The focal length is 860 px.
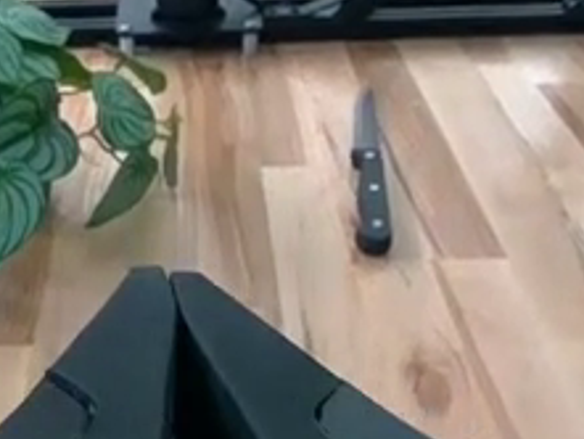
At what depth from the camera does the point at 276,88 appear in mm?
698

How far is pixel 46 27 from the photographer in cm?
50.0

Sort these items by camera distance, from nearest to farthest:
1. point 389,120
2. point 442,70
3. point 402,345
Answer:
point 402,345 < point 389,120 < point 442,70

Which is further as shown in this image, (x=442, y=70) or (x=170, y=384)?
(x=442, y=70)

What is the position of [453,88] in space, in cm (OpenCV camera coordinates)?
(12.0, -10.3, 70.7)

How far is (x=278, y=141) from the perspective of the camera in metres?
0.63

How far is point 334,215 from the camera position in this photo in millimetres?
558

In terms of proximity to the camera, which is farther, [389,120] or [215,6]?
[215,6]

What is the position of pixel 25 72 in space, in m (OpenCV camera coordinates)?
(-0.151, -0.083, 0.465)

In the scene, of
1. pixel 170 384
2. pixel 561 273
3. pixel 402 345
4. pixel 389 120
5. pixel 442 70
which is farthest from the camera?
pixel 442 70

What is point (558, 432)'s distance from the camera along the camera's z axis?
42.8 centimetres

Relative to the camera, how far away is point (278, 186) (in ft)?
1.91

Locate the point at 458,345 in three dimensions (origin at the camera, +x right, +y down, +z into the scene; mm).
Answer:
(81, 63, 471)

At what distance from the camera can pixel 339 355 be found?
0.46 m

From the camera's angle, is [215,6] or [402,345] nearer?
[402,345]

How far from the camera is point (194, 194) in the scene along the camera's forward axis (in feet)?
1.87

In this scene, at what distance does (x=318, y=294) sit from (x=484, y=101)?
26.9 centimetres

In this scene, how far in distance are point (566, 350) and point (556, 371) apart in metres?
0.02

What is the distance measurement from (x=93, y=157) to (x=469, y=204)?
246 millimetres

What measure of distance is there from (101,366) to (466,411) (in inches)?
14.80

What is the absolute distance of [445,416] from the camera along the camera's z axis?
429 mm

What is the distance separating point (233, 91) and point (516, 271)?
0.890 ft

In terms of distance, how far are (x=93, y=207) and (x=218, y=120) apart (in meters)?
0.15
